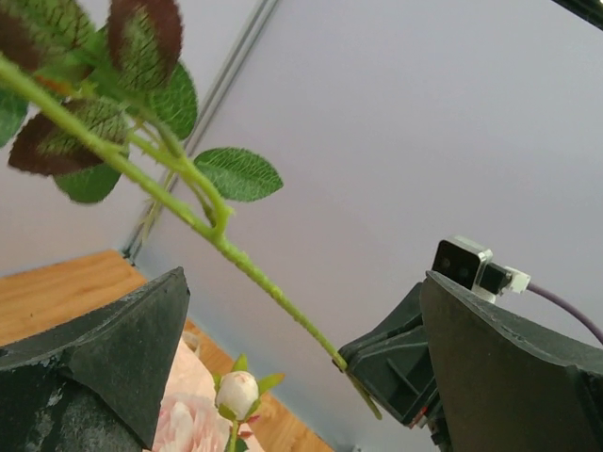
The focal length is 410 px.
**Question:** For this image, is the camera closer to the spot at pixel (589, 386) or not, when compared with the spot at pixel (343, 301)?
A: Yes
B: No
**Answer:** A

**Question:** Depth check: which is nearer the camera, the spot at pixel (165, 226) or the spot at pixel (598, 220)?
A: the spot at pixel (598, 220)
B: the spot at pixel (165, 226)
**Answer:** A

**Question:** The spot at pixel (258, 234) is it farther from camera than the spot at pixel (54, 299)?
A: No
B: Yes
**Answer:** B

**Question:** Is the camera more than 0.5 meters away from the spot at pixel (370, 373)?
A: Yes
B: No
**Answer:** B

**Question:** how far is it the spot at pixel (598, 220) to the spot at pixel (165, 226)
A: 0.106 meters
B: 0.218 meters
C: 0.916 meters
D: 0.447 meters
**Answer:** C

